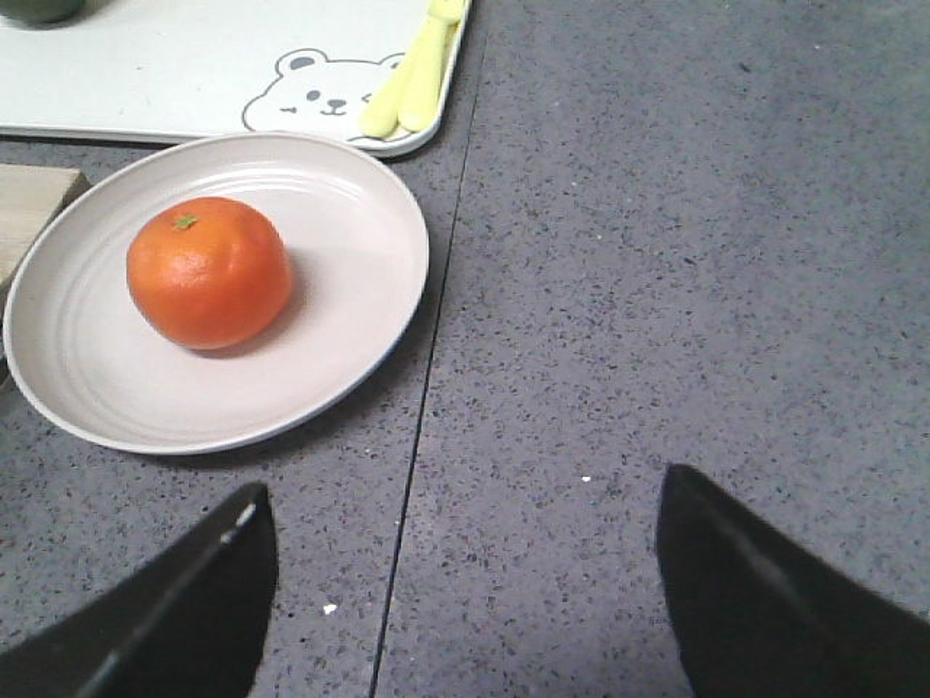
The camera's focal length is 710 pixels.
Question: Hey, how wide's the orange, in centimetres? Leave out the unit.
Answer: 6.9

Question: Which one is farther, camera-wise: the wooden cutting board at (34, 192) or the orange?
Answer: wooden cutting board

